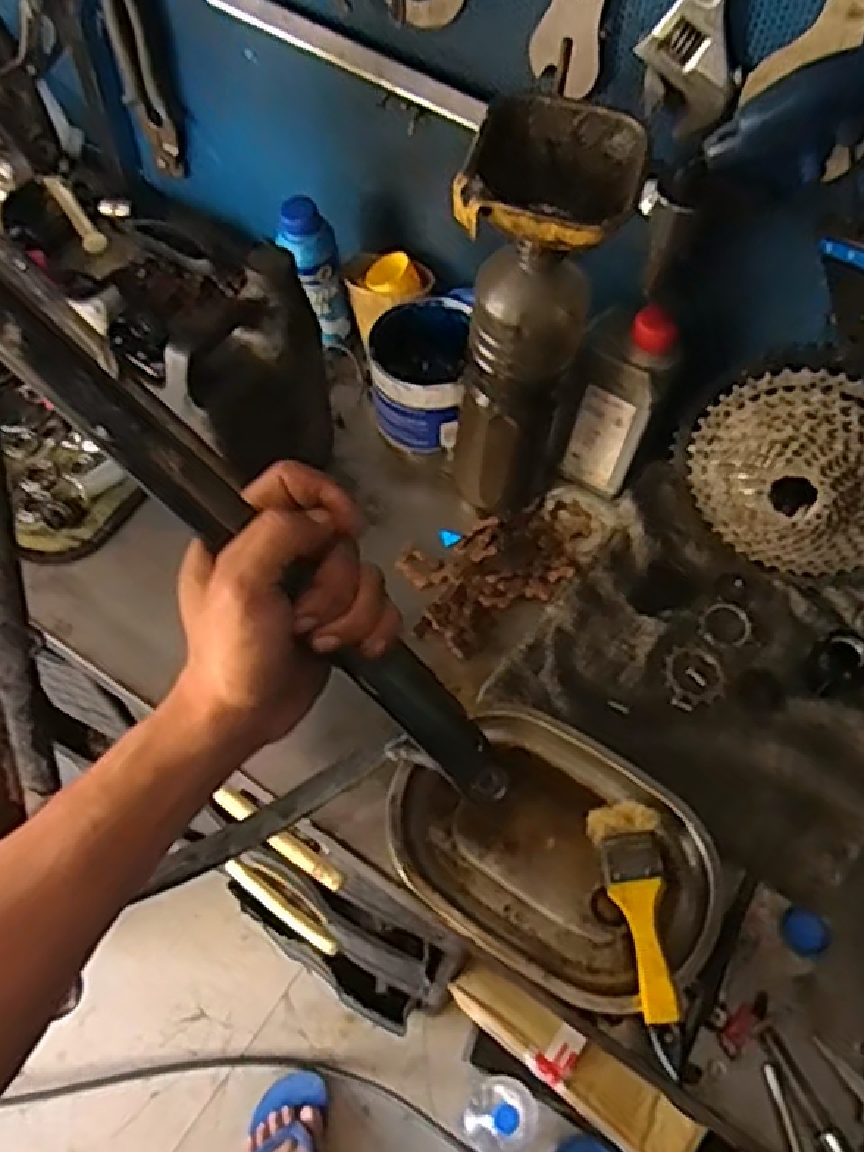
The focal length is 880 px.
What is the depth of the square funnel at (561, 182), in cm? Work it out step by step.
Endpoints: (454, 178), (643, 178)
True span ≈ 10.7 cm
Span in pixels = 643 - 454 = 189 px
Distance = focal length × true span / span in pixels = 880 × 10.7 / 189 = 49.8 cm
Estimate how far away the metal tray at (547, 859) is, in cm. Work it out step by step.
Endpoints: (398, 766), (706, 959)
True span ≈ 24.3 cm
Span in pixels = √((706 - 398)² + (959 - 766)²) = 363 px
Distance = focal length × true span / span in pixels = 880 × 24.3 / 363 = 58.9 cm
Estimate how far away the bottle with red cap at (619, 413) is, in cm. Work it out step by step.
Endpoints: (653, 303), (581, 487)
True span ≈ 15.5 cm
Span in pixels = √((653 - 581)² + (487 - 303)²) = 198 px
Distance = focal length × true span / span in pixels = 880 × 15.5 / 198 = 68.9 cm
